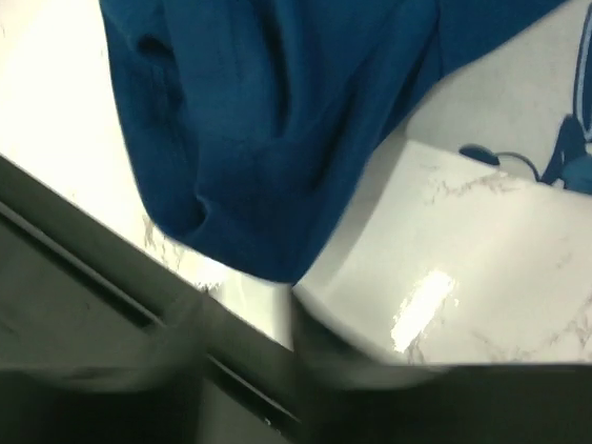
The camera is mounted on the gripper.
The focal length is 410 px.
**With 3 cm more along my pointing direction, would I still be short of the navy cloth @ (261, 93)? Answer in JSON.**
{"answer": true}

